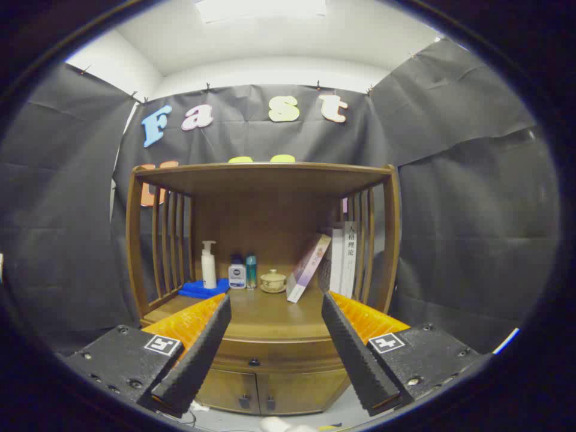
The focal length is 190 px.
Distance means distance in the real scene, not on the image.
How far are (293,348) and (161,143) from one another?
1.385m

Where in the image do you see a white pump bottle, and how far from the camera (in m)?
[209, 264], 0.574 m

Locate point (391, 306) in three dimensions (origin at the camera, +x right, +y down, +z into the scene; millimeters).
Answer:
(617, 595, 883)

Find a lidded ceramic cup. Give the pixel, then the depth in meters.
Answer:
(273, 281), 0.583 meters

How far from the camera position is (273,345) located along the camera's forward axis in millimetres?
301

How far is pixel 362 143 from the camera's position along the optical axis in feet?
3.657

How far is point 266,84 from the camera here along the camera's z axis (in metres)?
1.124

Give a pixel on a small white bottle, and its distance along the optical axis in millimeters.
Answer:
[237,273], 616 millimeters

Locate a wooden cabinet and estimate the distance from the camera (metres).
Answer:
(268, 198), 0.682 metres

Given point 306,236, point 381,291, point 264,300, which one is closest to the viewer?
point 381,291

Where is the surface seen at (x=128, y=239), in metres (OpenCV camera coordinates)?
(-0.338, 0.058, 0.304)

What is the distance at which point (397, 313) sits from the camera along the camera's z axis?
0.813m

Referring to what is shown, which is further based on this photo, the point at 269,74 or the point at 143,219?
the point at 269,74

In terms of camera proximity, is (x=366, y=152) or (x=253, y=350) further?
(x=366, y=152)

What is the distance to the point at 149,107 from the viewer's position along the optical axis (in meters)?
0.987

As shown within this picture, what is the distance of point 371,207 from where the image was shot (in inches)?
17.33

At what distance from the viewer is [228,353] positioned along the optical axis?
0.956 feet

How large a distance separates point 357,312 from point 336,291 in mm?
445

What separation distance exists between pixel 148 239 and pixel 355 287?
109.3 cm

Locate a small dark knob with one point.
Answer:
(255, 362)

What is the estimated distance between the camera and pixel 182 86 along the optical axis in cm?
105.7

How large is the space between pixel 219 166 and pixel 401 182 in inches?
38.94

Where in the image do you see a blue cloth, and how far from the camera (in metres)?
[203, 289], 0.515 metres
